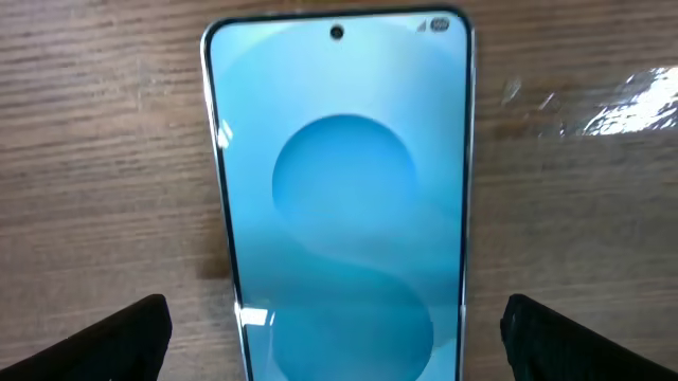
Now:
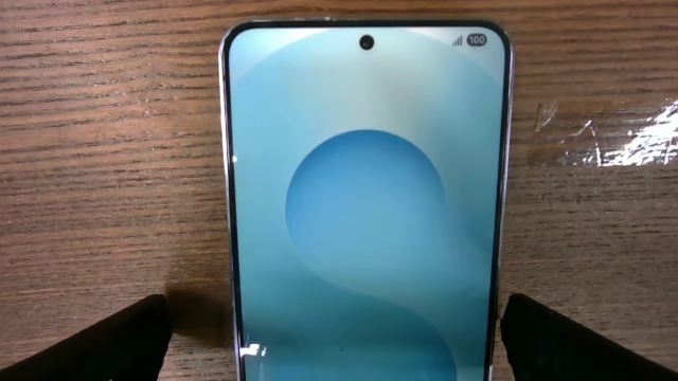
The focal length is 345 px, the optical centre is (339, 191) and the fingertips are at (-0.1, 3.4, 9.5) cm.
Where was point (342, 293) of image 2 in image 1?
[328, 261]
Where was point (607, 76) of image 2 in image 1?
[568, 52]
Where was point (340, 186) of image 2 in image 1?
[320, 167]
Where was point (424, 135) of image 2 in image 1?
[396, 115]
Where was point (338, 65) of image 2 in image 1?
[312, 55]
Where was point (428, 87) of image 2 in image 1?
[396, 72]
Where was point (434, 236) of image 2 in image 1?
[409, 208]
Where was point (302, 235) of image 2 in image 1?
[289, 212]
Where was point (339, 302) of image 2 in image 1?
[326, 269]
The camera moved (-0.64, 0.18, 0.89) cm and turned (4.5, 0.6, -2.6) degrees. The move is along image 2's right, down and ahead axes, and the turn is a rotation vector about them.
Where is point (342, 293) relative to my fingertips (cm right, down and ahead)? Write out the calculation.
Same point in image 1: (328, 261)
Lens distortion: small
Without the rotation = (328, 261) rotated by (-4.5, -0.6, 2.6) degrees = (320, 289)
Disparity in x = 320 − 342 = -22 px
Pixels from centre = 320 − 339 = -19 px
Depth = (focal length × move right − pixels from centre × move ahead) / disparity = (345 × (-0.64) − (-19) × 0.89) / (-22) = (-220.8 − (-16.91)) / (-22) = -203.89 / (-22) = 9.3 cm
Right of the camera = (x − centre x) × depth / focal length = (342 − 339) × 9.3 / 345 = 0.1 cm
Down from the camera = (y − centre y) × depth / focal length = (293 − 191) × 9.3 / 345 = 2.7 cm
From the fingertips = (right, down, depth) − fingertips = (0.1, 2.7, 9.3) − (-0.1, 3.4, 9.5) = (0.2, -0.7, -0.2) cm
Is that point where the fingertips would close? yes
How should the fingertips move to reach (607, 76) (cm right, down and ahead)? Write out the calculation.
Same point in image 1: (568, 52)
Lens distortion: small
Without the rotation = (568, 52) rotated by (-4.5, -0.6, 2.6) degrees = (562, 93)
Disparity in x = 562 − 607 = -45 px
Pixels from centre = 562 − 339 = 223 px
Depth = (focal length × move right − pixels from centre × move ahead) / disparity = (345 × (-0.64) − 223 × 0.89) / (-45) = (-220.8 − 198.47) / (-45) = -419.27 / (-45) = 9.3 cm
Right of the camera = (x − centre x) × depth / focal length = (607 − 339) × 9.3 / 345 = 7.2 cm
Down from the camera = (y − centre y) × depth / focal length = (76 − 191) × 9.3 / 345 = -3.1 cm
From the fingertips = (right, down, depth) − fingertips = (7.2, -3.1, 9.3) − (-0.1, 3.4, 9.5) = (7.3, -6.5, -0.2) cm
Is that point where the fingertips would close? no
